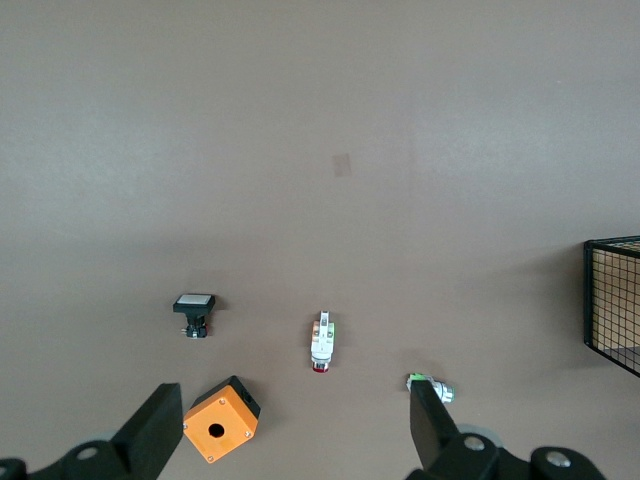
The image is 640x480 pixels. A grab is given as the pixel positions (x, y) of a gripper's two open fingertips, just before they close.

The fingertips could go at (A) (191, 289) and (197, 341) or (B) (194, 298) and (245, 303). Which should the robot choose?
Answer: A

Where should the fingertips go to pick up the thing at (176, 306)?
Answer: [[168, 290], [220, 323]]

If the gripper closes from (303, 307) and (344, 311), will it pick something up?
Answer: No

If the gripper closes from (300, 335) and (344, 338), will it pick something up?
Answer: Yes

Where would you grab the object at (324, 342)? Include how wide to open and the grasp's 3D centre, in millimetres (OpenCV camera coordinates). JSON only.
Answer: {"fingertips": [[305, 340], [339, 341]], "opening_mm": 50, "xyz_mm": [-1, 139, 559]}

